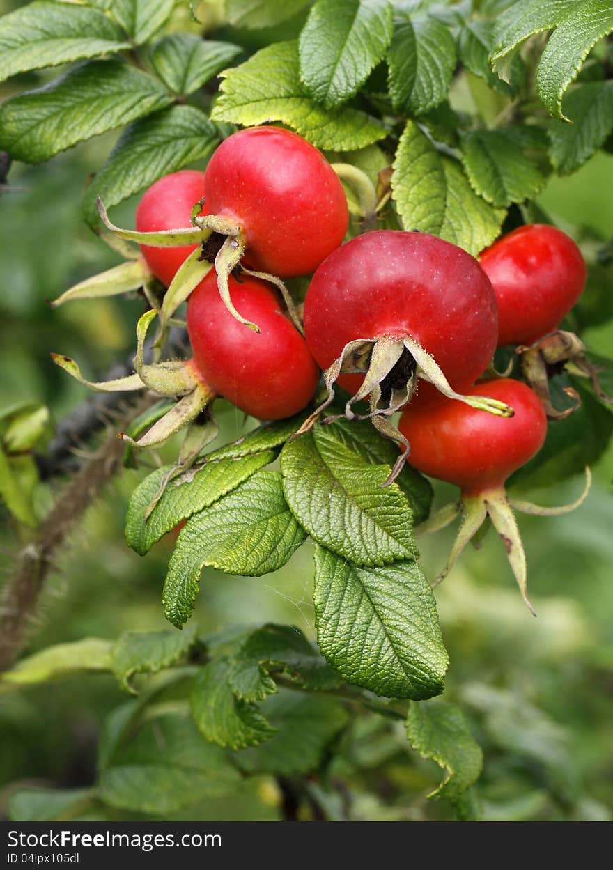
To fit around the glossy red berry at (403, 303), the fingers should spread 27 millimetres.
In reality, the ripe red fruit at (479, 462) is 19 millimetres wide.
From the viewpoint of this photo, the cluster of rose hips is 202 millimetres away.
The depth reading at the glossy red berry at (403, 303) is 202 millimetres.
